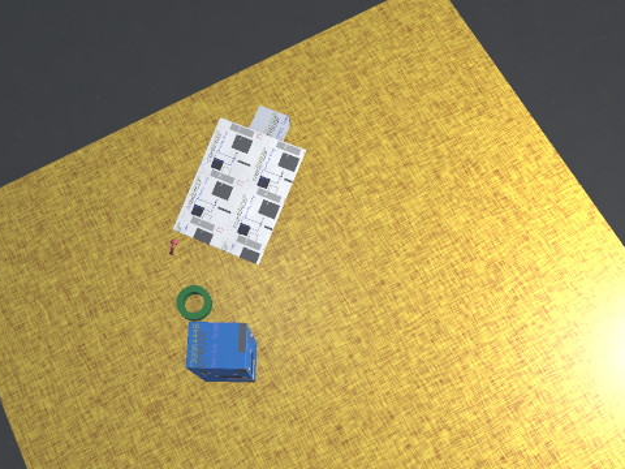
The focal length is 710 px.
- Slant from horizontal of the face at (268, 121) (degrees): 0 degrees
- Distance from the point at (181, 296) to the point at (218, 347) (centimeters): 20.2 centimetres
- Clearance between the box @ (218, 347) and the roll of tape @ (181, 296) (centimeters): 3.5 centimetres
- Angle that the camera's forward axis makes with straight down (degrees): 17 degrees
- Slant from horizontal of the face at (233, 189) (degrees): 11 degrees
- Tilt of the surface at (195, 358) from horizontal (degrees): 0 degrees
